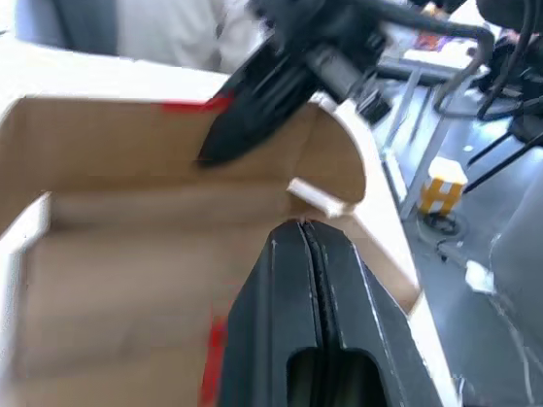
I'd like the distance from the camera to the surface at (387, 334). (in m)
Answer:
0.060
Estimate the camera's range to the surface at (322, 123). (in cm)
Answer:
22.5
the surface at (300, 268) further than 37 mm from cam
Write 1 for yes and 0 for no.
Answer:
1
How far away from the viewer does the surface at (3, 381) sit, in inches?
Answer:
6.9
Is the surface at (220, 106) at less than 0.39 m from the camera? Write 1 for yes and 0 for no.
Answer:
1
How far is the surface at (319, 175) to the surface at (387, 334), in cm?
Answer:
18.7
